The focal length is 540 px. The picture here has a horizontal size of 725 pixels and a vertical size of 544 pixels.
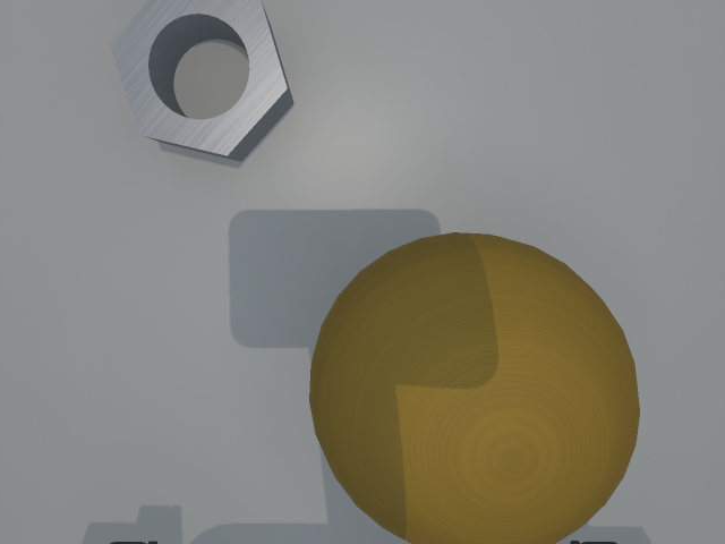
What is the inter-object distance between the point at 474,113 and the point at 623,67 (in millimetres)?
43

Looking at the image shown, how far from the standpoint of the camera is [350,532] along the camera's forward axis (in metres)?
0.168

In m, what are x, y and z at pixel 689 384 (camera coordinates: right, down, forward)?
(0.097, 0.034, 0.167)

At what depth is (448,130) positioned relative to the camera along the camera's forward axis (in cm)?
15.4

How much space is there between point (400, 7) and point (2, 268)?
137mm

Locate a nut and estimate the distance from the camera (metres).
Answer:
(160, 58), 0.135 metres

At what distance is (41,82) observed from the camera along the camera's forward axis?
14.7cm

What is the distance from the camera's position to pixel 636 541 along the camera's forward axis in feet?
0.567

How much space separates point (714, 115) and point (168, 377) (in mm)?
175

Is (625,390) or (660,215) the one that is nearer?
(625,390)

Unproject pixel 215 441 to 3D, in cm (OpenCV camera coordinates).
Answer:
(-4.5, 5.2, 16.3)

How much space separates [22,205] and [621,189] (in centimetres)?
17.3

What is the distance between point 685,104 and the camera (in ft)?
0.512

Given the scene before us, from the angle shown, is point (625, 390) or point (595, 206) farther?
point (595, 206)

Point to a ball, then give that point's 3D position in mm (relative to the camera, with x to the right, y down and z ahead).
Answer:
[474,393], at (19, 20, 92)

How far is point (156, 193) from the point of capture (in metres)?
0.152

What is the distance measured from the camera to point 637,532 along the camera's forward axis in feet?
0.566

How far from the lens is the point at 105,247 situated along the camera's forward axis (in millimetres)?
154
